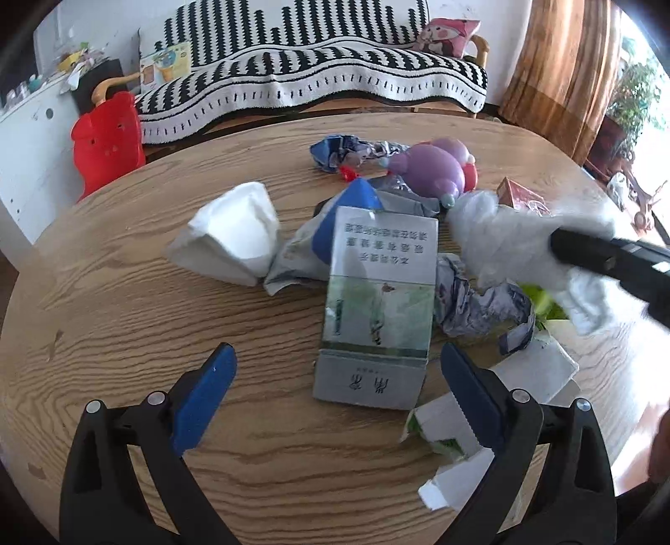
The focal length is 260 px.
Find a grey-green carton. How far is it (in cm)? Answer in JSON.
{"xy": [377, 302], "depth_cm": 12.7}
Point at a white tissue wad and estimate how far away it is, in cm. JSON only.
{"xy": [235, 235], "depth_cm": 13.4}
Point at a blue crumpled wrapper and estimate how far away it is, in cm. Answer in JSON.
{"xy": [335, 151], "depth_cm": 23.4}
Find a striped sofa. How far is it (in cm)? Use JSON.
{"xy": [314, 84], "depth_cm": 70.7}
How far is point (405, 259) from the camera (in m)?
0.129
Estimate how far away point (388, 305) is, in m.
0.127
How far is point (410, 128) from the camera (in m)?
0.324
